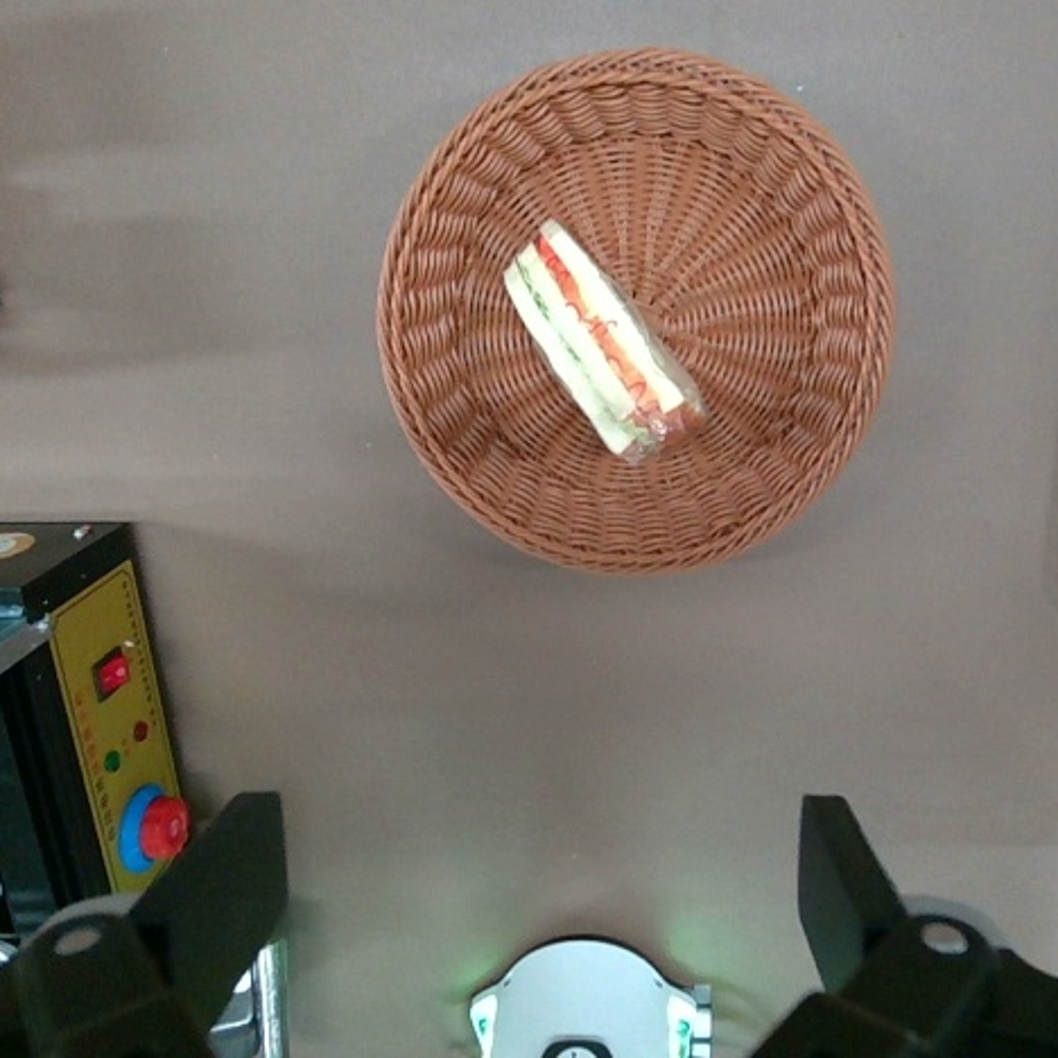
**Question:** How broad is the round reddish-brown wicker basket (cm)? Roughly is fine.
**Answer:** 29 cm

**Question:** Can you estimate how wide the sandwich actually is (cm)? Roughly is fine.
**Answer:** 5 cm

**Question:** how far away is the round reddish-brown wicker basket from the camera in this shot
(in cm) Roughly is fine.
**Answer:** 54 cm

